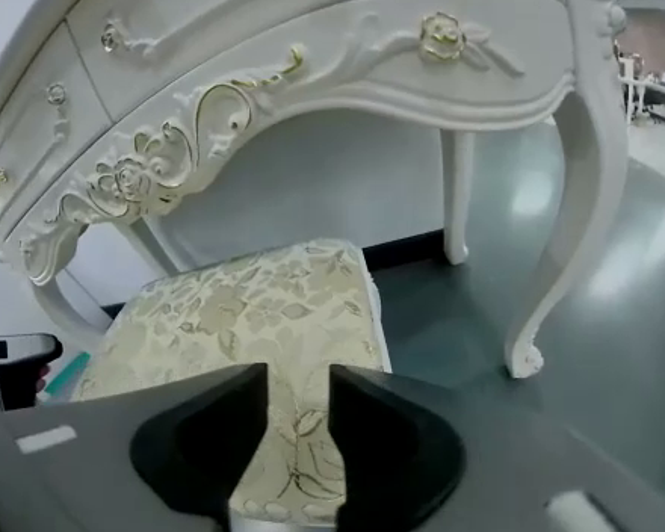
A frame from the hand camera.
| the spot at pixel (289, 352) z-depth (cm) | 14.6 |
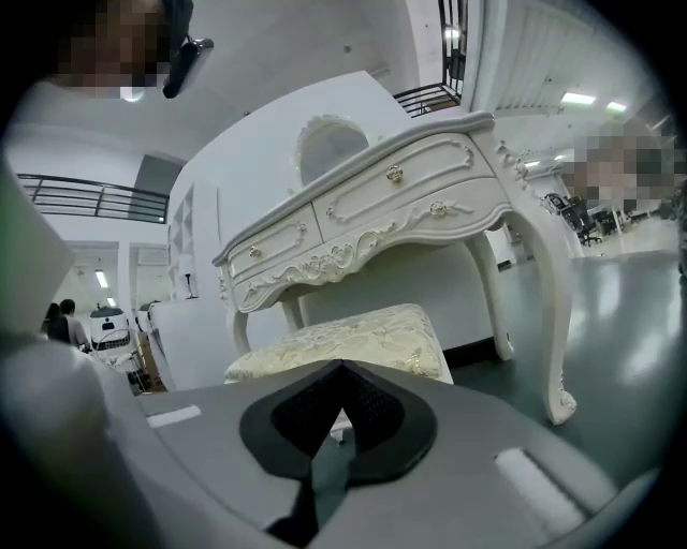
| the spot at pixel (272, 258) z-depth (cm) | 41.9 |
